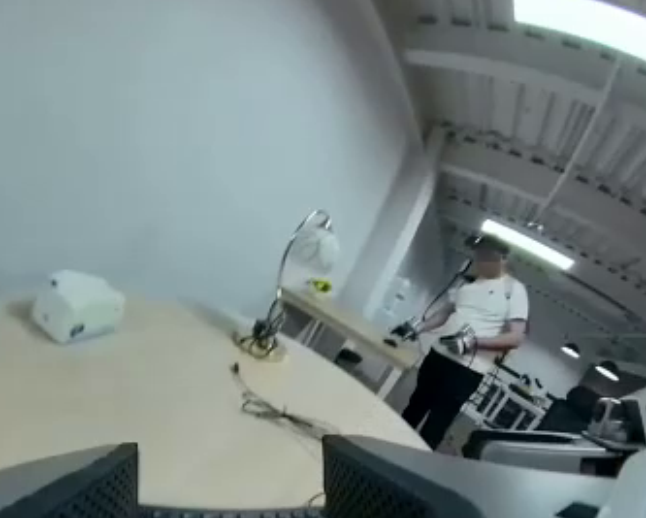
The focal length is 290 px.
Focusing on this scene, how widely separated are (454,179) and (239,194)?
13.166 feet

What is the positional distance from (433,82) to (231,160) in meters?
2.350

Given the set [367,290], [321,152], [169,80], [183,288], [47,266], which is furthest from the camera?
[367,290]

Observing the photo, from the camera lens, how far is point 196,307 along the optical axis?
0.781 metres

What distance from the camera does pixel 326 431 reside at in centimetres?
49.3

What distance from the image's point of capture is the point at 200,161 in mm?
1151

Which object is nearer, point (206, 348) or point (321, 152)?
point (206, 348)

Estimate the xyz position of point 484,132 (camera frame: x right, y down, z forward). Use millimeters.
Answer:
(1756, -1342, 3063)

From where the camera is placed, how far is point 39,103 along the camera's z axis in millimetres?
553

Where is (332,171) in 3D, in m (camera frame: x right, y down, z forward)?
(0.080, -0.611, 2.084)

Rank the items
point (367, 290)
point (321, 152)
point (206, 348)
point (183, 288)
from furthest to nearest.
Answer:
1. point (367, 290)
2. point (321, 152)
3. point (183, 288)
4. point (206, 348)

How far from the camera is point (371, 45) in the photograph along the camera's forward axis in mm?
1892

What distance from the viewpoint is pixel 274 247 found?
1.854m

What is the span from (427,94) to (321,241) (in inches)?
113.44

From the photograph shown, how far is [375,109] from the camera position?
2.258 meters

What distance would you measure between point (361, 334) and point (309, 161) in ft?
3.580

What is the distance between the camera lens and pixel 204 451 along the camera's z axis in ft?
0.953

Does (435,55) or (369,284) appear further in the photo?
(369,284)

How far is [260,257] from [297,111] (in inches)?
34.00

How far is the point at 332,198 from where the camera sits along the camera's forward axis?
222.8cm

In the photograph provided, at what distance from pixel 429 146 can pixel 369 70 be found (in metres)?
1.528

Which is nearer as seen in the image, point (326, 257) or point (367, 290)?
point (326, 257)

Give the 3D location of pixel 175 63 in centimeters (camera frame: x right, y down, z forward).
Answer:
(-48.3, -73.8, 88.6)
